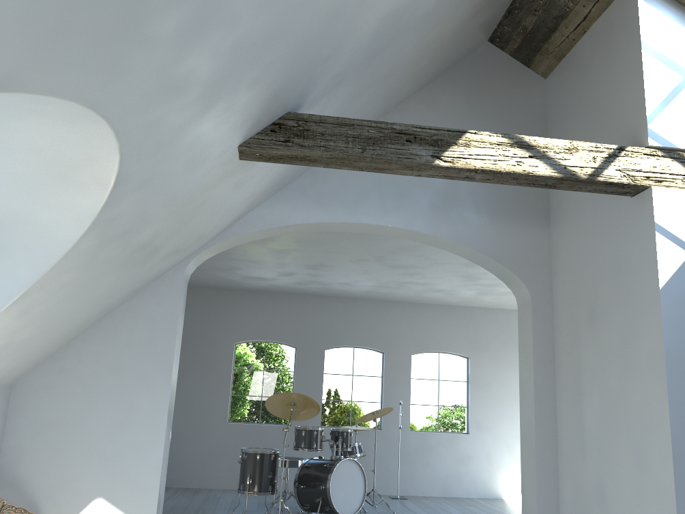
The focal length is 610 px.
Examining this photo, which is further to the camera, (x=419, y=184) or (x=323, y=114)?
(x=419, y=184)

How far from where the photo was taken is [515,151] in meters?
3.42

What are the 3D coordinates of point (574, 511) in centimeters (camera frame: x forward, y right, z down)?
(404, 155, 170)

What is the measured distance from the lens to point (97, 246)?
121 inches

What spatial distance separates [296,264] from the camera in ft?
24.6

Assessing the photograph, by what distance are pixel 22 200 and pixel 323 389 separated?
282 inches

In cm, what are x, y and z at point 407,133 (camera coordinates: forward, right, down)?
(337, 36, -69)

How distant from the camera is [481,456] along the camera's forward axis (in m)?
9.34

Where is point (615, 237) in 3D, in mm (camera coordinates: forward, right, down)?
(3806, 1714, -120)

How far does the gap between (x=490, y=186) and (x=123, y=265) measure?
9.12 feet

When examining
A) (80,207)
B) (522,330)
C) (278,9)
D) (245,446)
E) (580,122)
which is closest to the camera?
(278,9)

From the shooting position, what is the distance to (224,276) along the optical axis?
8.44 metres

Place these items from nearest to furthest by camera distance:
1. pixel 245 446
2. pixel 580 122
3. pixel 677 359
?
pixel 677 359 < pixel 580 122 < pixel 245 446

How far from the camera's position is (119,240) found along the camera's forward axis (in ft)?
10.5

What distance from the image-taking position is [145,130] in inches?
95.7

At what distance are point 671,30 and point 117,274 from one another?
3696mm

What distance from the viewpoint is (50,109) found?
2.09 meters

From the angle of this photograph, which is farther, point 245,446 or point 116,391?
point 245,446

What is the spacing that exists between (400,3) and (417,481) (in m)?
7.68

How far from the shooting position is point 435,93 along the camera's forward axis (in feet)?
16.0

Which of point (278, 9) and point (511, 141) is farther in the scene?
point (511, 141)

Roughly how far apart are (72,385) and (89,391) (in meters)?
0.12

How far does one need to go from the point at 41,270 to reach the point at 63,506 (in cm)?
184
